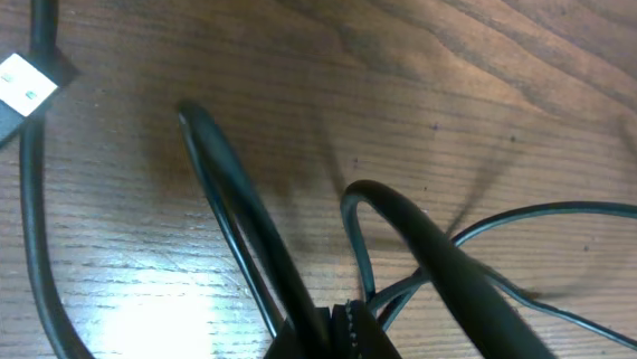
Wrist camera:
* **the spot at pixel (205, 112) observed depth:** 0.124 meters
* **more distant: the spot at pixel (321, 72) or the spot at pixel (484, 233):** the spot at pixel (484, 233)
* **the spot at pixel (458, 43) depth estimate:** 0.152 meters
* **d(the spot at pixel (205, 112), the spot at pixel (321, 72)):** 0.045 meters
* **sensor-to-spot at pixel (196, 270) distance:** 0.133 meters
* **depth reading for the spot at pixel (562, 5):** 0.166 meters
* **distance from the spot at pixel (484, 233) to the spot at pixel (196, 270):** 0.131 meters
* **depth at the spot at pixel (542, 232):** 0.185 meters
